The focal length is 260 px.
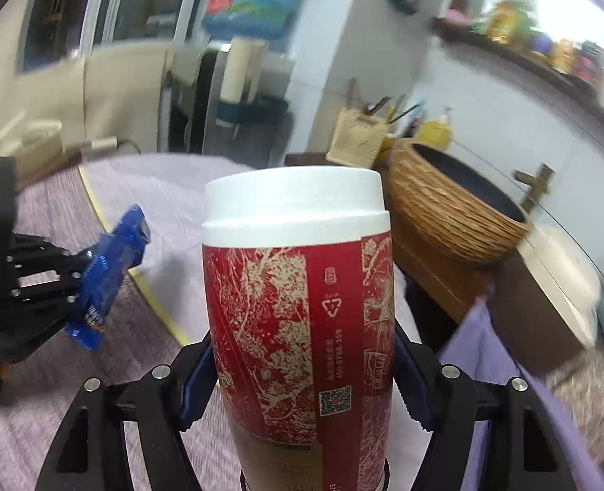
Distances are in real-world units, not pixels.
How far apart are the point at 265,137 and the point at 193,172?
36.0 centimetres

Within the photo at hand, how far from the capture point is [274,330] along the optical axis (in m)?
0.069

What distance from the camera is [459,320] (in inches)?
14.88

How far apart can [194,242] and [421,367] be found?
0.320 metres

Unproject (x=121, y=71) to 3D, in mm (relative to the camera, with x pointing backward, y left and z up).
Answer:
(-577, 625, 605)

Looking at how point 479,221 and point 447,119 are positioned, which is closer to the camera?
point 479,221

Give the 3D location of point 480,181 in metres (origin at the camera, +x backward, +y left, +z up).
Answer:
(-0.619, -0.525, 0.192)

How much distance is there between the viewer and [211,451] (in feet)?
0.518

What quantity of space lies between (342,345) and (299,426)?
1.26 inches

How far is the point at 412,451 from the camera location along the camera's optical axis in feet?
0.613

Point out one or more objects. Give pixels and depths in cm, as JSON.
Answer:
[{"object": "tall red paper cup", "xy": [297, 318], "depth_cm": 6.8}]

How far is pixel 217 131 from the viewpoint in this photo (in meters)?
0.659

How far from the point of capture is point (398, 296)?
35.1 centimetres

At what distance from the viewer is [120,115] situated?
0.683m

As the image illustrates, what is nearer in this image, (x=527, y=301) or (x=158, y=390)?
(x=158, y=390)

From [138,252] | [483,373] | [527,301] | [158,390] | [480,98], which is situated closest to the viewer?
[158,390]

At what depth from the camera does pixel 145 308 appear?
0.787 ft

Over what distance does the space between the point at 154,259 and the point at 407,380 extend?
31.0cm
